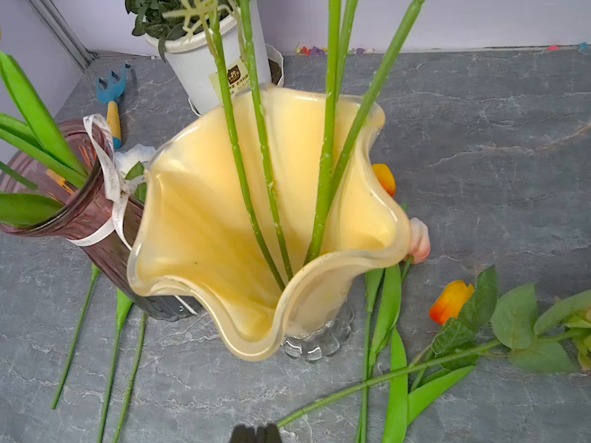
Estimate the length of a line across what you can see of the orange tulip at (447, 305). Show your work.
Real size ≈ 4.2 cm
Edge pixels: (436, 322), (464, 283)
Size in the image = √((464 − 436)² + (322 − 283)²) = 48 px
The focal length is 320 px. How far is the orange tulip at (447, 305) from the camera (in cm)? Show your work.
Depth = focal length × real size / size in the image = 320 × 4.2 / 48 = 28.0 cm
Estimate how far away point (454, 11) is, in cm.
41.7
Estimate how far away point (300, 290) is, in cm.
13.2
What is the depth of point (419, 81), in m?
0.450
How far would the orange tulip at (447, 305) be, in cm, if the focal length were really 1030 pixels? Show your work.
Depth = focal length × real size / size in the image = 1030 × 4.2 / 48 = 90.1 cm
